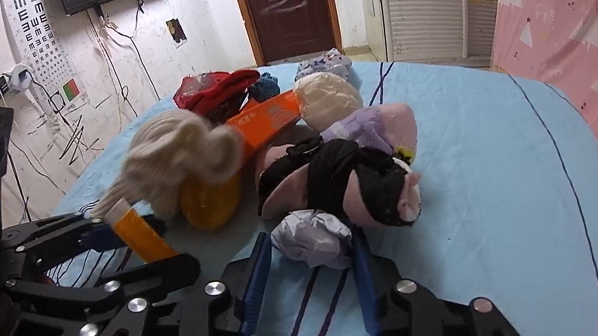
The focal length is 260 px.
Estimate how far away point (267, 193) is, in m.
0.133
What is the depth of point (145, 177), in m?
0.113
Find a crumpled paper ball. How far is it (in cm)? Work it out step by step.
Position in the image: (312, 235)
Endpoints: (271, 236), (349, 242)
Span in the image = sqrt((349 - 271)**2 + (242 - 236)**2) = 78 px
Real span ~ 3.5 cm
Distance from the camera = focal length * real span / span in the image = 260 * 3.5 / 78 = 11.7 cm
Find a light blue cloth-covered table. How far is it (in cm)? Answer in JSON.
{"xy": [500, 182], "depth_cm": 13.9}
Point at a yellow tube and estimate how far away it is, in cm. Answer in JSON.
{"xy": [140, 231], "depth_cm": 10.5}
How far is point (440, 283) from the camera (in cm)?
10.3
